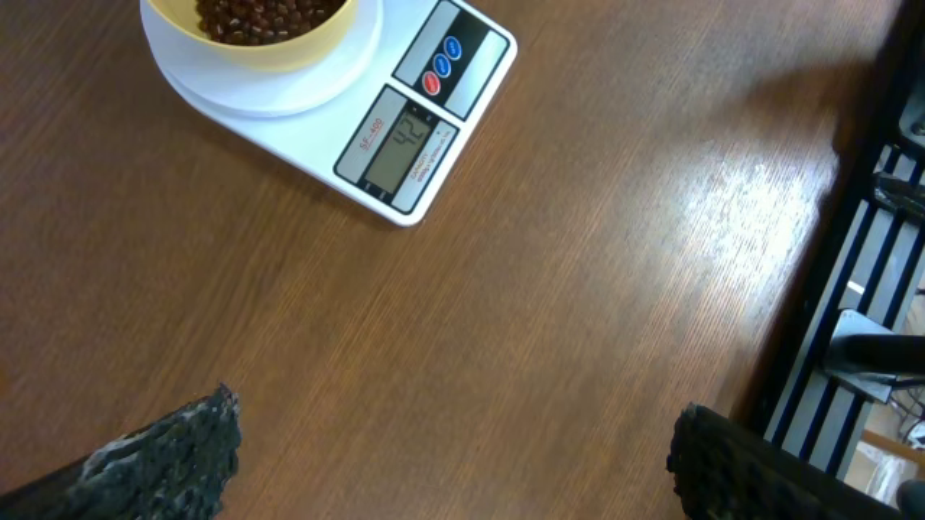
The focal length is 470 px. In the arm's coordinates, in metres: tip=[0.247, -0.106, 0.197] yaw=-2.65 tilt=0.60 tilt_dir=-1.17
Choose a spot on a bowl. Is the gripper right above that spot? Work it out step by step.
Bowl: at (291, 55)
Where the gripper would land: (441, 360)
Error right in the picture ≈ -0.084 m
Error up in the picture ≈ 0.164 m
Picture right, in the arm's axes = (cos(yaw), sin(yaw)) = (cos(-2.65), sin(-2.65)) = (-0.882, -0.472)
Picture up, in the arm's axes = (-sin(yaw), cos(yaw)) = (0.472, -0.882)
Move = error right × picture right + error up × picture up = -0.084 × (-0.882, -0.472) + 0.164 × (0.472, -0.882) = (0.151, -0.105) m
Goal = tip + move = (0.247, -0.106) + (0.151, -0.105) = (0.398, -0.211) m
Distance to move = √(0.151² + (-0.105)²) = 0.184 m
Lined up (within 0.02 m)? 0.184 ≥ 0.02, so no
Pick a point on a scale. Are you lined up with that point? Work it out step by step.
Scale: at (367, 117)
Where the gripper would land: (441, 360)
Error right in the picture ≈ -0.048 m
Error up in the picture ≈ 0.152 m
Picture right, in the arm's axes = (cos(yaw), sin(yaw)) = (cos(-2.65), sin(-2.65)) = (-0.882, -0.472)
Picture up, in the arm's axes = (-sin(yaw), cos(yaw)) = (0.472, -0.882)
Move = error right × picture right + error up × picture up = -0.048 × (-0.882, -0.472) + 0.152 × (0.472, -0.882) = (0.114, -0.111) m
Goal = tip + move = (0.247, -0.106) + (0.114, -0.111) = (0.361, -0.217) m
Distance to move = √(0.114² + (-0.111)²) = 0.159 m
Lined up (within 0.02 m)? 0.159 ≥ 0.02, so no
